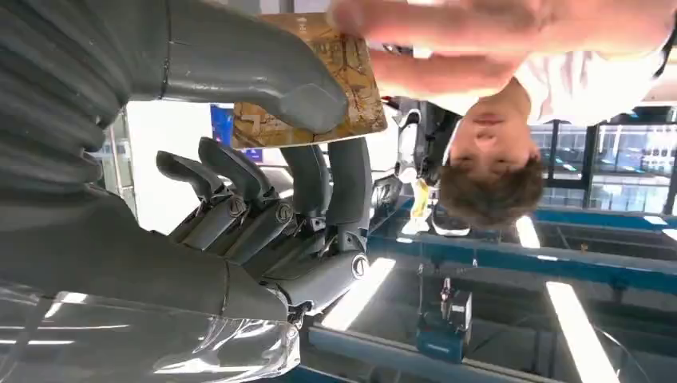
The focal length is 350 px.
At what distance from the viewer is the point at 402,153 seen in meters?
1.837

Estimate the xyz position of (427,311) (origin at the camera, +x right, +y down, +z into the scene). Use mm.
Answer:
(515, 685, 2004)

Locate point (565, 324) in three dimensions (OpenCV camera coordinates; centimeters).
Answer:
(157.4, 90.7, 237.4)

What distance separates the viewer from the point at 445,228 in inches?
75.55

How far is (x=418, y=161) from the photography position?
6.038 feet

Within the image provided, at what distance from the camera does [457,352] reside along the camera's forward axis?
1865mm

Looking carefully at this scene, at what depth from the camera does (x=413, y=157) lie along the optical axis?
1827mm

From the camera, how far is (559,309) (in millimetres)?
2521

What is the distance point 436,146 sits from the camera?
71.64 inches

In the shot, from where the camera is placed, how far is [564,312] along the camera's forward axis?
2492 millimetres

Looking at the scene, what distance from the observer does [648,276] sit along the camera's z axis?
309.5 centimetres

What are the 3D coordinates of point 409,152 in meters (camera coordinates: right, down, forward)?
(0.371, -0.222, 1.826)
